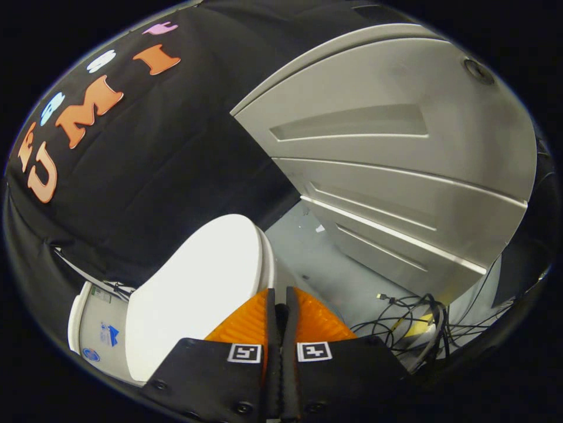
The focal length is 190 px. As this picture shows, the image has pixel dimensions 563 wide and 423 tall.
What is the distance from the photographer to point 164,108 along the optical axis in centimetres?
57.7

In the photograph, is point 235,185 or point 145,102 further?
point 235,185

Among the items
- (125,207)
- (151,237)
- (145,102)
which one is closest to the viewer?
(145,102)

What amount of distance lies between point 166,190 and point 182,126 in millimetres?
351

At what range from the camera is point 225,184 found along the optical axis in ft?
3.009

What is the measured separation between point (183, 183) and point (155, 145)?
255 millimetres

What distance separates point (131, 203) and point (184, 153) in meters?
0.387

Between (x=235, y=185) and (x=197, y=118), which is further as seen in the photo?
(x=235, y=185)

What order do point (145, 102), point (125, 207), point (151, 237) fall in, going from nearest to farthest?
point (145, 102)
point (125, 207)
point (151, 237)

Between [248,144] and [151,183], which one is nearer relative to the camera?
[151,183]

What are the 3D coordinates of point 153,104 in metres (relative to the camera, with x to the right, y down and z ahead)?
(-0.553, -0.537, 0.539)

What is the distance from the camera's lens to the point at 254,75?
0.672m

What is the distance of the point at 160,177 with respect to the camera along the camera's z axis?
0.731 meters

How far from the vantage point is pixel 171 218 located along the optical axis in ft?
2.801

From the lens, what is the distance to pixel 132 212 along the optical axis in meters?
0.722

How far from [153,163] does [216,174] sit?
32.1cm

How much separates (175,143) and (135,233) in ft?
1.886

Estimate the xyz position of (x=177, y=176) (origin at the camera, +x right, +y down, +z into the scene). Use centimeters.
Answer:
(-48.2, -18.9, 77.3)

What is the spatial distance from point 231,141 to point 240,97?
0.835ft

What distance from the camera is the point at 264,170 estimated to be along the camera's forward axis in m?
0.982

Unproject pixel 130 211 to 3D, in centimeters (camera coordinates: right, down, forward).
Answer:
(-75.0, -0.2, 71.4)

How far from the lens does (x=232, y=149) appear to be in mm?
839

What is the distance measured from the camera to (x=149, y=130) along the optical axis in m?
0.594
